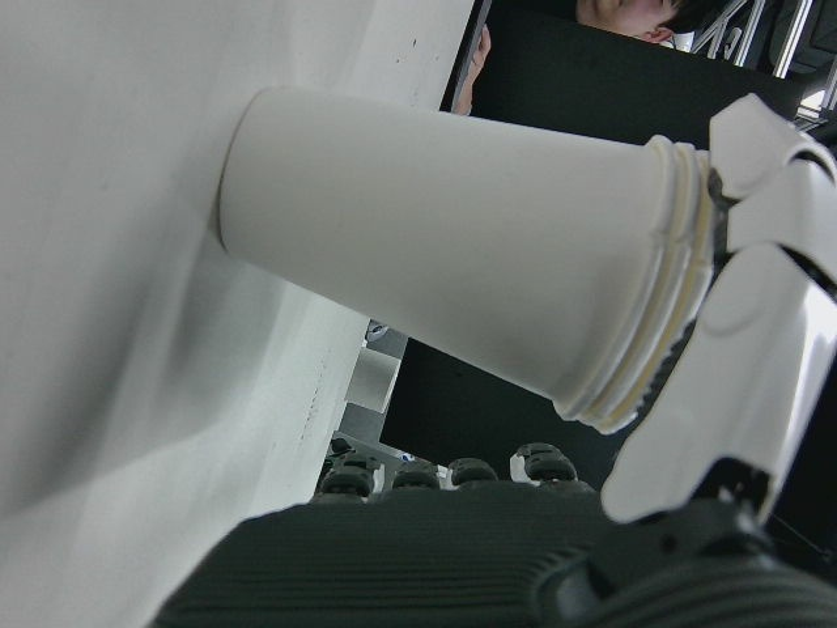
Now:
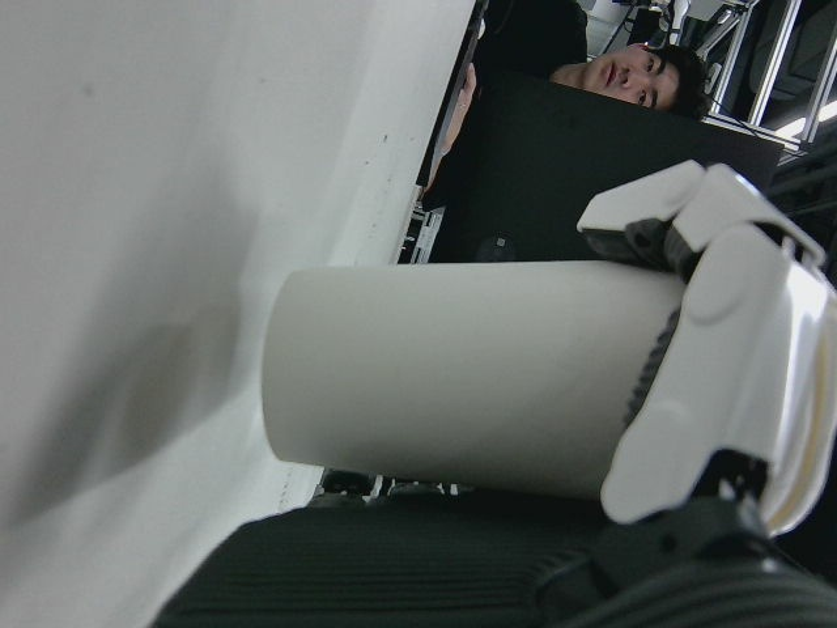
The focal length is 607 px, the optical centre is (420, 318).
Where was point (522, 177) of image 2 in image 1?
[542, 117]
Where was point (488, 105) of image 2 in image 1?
[509, 44]
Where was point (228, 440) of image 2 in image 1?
[268, 305]
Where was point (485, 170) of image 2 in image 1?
[505, 111]
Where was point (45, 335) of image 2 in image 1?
[134, 87]
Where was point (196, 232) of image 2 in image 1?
[255, 50]
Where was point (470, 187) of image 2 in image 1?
hidden
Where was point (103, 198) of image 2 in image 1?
out of view
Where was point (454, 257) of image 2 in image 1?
hidden
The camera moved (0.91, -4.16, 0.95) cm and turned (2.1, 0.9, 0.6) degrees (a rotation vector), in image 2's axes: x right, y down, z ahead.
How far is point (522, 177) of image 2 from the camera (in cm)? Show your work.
In image 1: (542, 117)
Lens distortion: small
With the camera's turn undone = (542, 117) rotated by (-2.1, -0.9, -0.6) degrees = (529, 141)
Shift in y = 141 − 177 = -36 px
Pixels from centre = 141 − 318 = -177 px
Depth = (focal length × move down − pixels from centre × move ahead) ÷ shift = (607 × (-4.16) − (-177) × 0.95) ÷ (-36) = (-2525.12 − (-168.15)) ÷ (-36) = -2356.97 ÷ (-36) = 65.5 cm
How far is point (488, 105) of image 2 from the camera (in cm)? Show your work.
In image 1: (509, 44)
Lens distortion: small
With the camera's turn undone = (509, 44) rotated by (-2.1, -0.9, -0.6) degrees = (495, 70)
Shift in y = 70 − 105 = -35 px
Pixels from centre = 70 − 318 = -248 px
Depth = (focal length × move down − pixels from centre × move ahead) ÷ shift = (607 × (-4.16) − (-248) × 0.95) ÷ (-35) = (-2525.12 − (-235.6)) ÷ (-35) = -2289.52 ÷ (-35) = 65.4 cm
